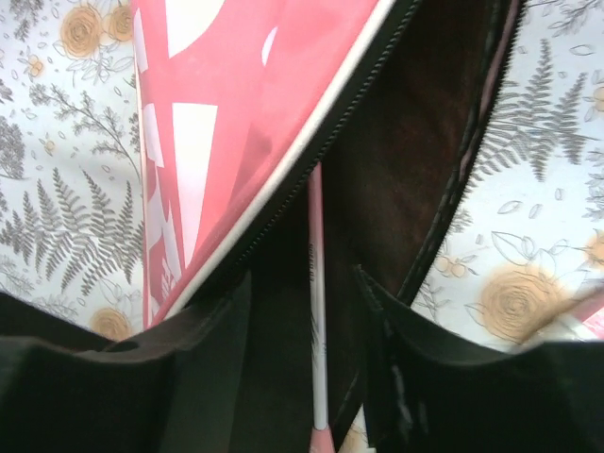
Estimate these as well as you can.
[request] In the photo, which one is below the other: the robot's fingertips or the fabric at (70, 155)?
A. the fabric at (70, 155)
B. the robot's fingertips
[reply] B
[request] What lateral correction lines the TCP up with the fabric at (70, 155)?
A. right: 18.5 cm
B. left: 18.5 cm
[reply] B
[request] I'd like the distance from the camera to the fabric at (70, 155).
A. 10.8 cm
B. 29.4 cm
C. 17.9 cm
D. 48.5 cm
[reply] B
